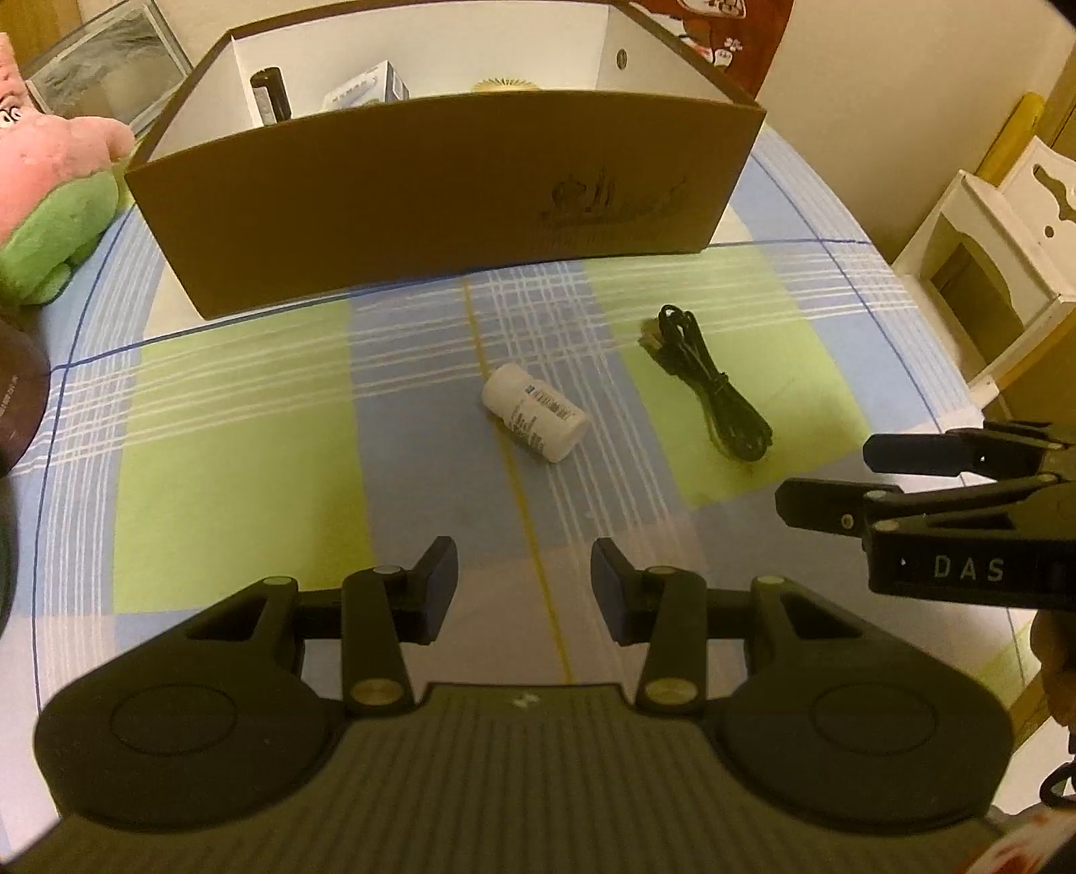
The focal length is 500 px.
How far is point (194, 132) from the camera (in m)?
0.237
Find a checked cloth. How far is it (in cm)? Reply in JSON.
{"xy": [236, 470], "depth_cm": 22.5}
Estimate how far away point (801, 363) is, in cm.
28.7
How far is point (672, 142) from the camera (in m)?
0.234
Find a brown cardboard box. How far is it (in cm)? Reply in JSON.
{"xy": [436, 202], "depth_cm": 24.2}
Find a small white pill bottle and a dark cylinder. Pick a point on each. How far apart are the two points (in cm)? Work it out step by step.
Small white pill bottle: pixel (534, 411), depth ≈ 22.4 cm
Dark cylinder: pixel (270, 93), depth ≈ 27.3 cm
Gap across the image ≈ 30.5 cm
Depth gap = 27.3 − 22.4 = 4.9 cm
Straight-line distance = √(gap across the image² + depth gap²) = √(30.5² + 4.9²) = 30.9 cm
